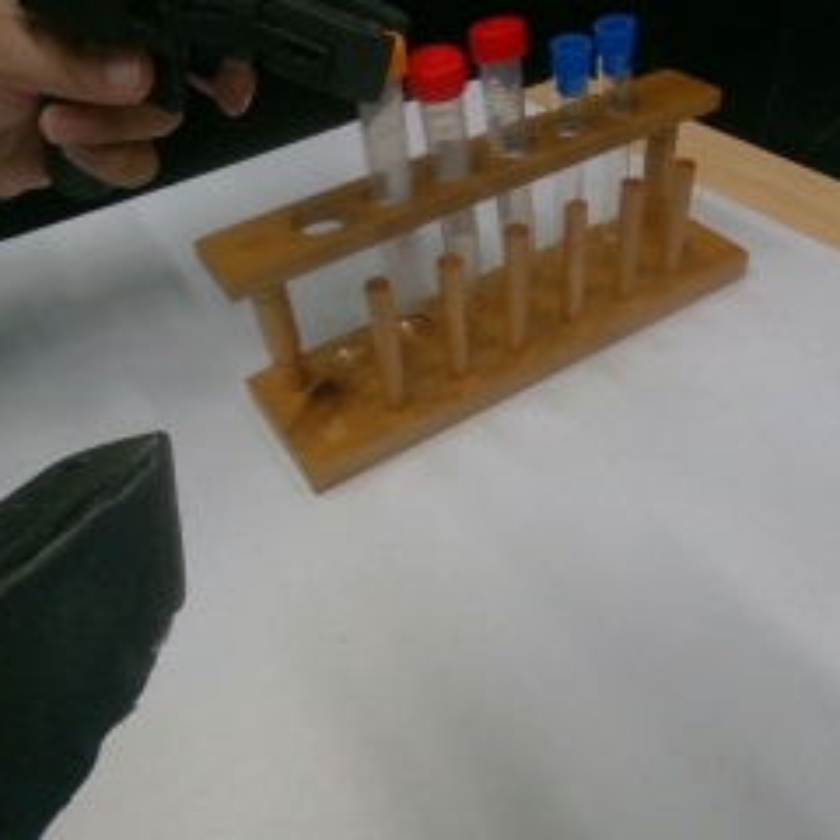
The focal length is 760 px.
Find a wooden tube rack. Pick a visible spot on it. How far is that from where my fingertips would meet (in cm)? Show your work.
Where the fingertips would meet: pixel (531, 463), depth ~ 11.2 cm
Wooden tube rack: pixel (362, 393), depth ~ 31.9 cm
Ahead = object depth - fingertip depth = 31.9 - 11.2 = 20.7 cm
Right of the fingertips ~ -5.4 cm
Down from the fingertips ~ -1.7 cm
Total distance = sqrt(ahead**2 + right**2 + down**2) = sqrt(20.7**2 + (-5.4)**2 + (-1.7)**2) = 21.5 cm
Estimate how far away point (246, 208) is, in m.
0.470
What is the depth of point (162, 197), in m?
0.487
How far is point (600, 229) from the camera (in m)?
0.394
